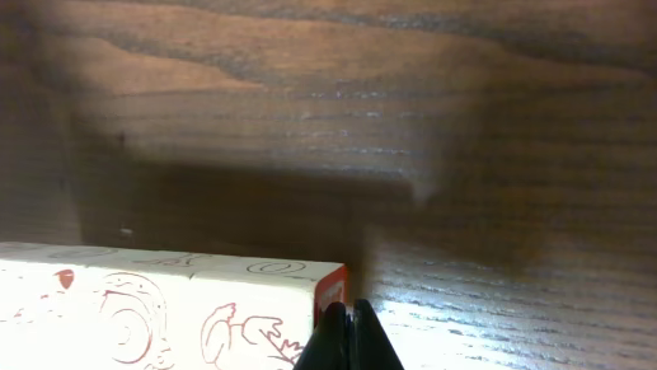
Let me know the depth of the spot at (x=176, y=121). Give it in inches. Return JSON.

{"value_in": 5.6}

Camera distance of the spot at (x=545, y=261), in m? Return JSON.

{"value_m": 0.104}

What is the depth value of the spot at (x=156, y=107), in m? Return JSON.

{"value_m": 0.146}

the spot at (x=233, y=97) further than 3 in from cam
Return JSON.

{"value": true}

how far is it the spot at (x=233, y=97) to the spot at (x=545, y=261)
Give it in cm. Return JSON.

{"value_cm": 10.3}

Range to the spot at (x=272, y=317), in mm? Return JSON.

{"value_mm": 86}

